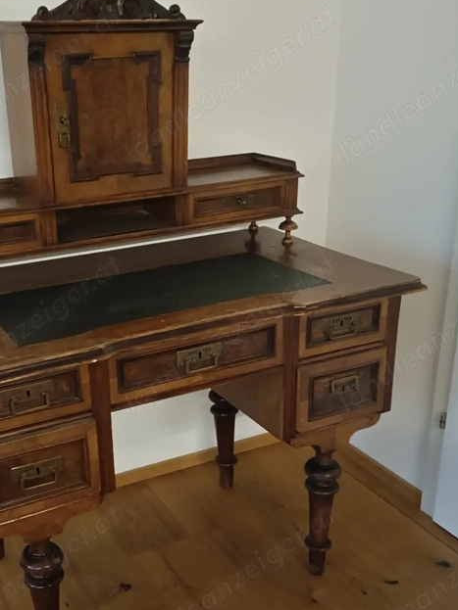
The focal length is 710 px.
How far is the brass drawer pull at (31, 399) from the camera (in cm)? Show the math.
Endpoints: (6, 401), (54, 391)
Actual size ≈ 8.8 cm
Size in pixels = √((54 - 6)² + (401 - 391)²) = 49 px
Depth = focal length · actual size / size in pixels = 710 · 8.8 / 49 = 127.5 cm
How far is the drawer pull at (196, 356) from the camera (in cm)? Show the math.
Endpoints: (176, 362), (222, 351)
Actual size ≈ 9.6 cm
Size in pixels = √((222 - 176)² + (362 - 351)²) = 47 px
Depth = focal length · actual size / size in pixels = 710 · 9.6 / 47 = 145.0 cm
